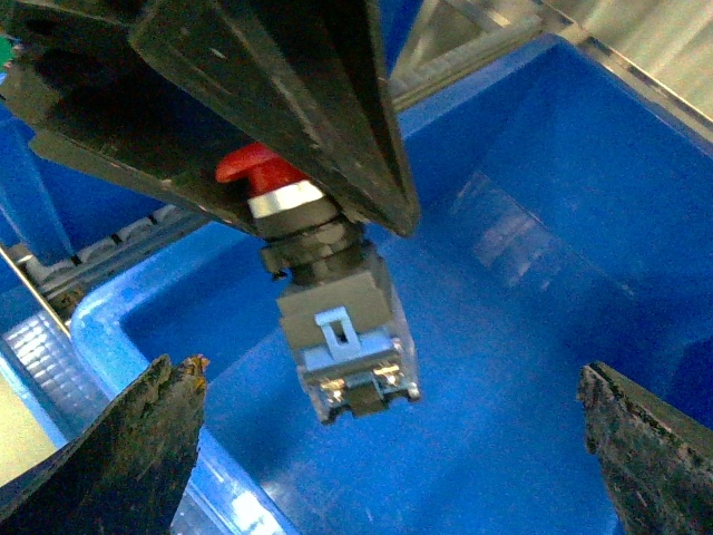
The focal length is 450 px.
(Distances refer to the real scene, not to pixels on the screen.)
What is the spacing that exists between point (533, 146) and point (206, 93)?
47.8cm

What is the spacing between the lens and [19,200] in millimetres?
290

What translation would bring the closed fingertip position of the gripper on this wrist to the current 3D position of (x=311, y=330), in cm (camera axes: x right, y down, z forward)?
(-1.9, -0.8, 0.9)

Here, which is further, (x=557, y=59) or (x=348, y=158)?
(x=557, y=59)

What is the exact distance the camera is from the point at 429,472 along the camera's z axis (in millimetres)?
342

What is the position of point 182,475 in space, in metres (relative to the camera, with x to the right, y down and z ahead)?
(-0.036, 0.042, 0.091)

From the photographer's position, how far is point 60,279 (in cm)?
37.3

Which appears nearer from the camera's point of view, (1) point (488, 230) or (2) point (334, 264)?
(2) point (334, 264)

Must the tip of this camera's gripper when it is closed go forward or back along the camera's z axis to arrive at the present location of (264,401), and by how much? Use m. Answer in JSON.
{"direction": "forward", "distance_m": 0.233}

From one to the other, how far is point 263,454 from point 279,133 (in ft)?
0.939

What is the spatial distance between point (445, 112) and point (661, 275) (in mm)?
314

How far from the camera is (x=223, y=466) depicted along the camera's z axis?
0.156m

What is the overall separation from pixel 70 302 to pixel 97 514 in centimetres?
36.7

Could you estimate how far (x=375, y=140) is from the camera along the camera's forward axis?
103mm

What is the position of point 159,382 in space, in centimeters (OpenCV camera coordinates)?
(-3.8, 2.1, 8.5)

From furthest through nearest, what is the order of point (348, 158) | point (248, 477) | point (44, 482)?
point (248, 477) > point (348, 158) > point (44, 482)

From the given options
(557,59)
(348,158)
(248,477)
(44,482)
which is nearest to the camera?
(44,482)

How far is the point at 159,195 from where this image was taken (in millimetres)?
113

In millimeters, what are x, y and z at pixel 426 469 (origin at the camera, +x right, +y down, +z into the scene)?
(54, 153, 342)

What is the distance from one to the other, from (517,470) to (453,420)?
66mm

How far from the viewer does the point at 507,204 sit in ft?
1.756

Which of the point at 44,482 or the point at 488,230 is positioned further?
the point at 488,230

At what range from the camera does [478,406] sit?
387 mm

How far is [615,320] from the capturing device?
1.578 ft

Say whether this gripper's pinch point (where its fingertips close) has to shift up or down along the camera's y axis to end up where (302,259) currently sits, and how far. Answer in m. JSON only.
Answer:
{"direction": "up", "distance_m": 0.026}

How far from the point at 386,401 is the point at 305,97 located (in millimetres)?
78

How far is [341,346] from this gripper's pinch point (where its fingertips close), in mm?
16
